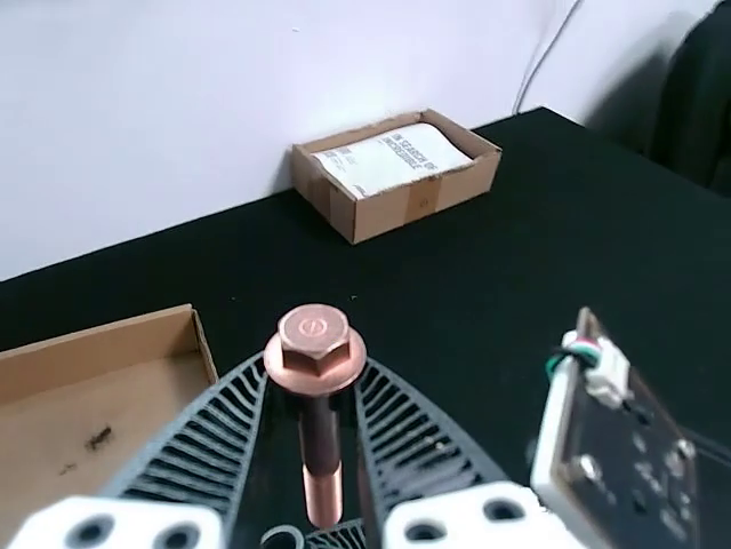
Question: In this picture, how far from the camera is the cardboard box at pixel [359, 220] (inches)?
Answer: 18.6 inches.

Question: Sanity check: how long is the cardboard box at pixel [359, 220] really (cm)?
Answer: 20.6 centimeters.

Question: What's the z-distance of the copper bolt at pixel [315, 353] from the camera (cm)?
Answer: 10.5 centimeters.

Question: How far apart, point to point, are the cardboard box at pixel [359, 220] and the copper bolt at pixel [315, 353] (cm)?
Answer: 37.5 centimeters.

